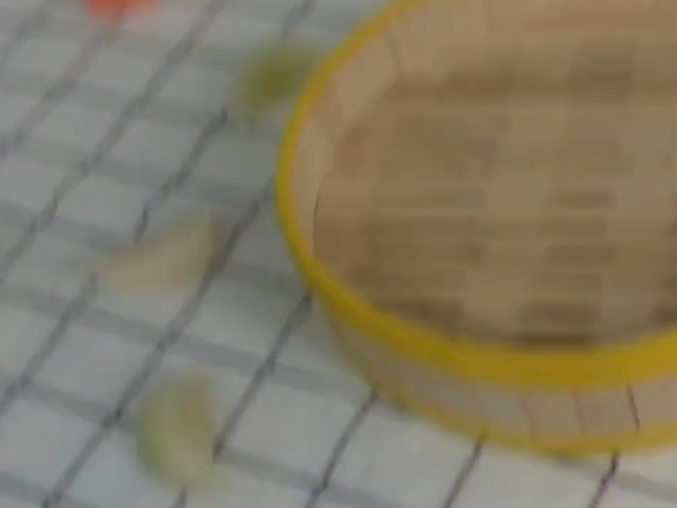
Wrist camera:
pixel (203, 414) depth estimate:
507 mm
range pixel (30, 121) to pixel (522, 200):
281 mm
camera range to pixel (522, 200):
486 mm
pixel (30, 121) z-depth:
653 mm
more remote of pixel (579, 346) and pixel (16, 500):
Pixel (16, 500)
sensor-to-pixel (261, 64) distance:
625 mm
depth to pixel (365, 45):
519 mm
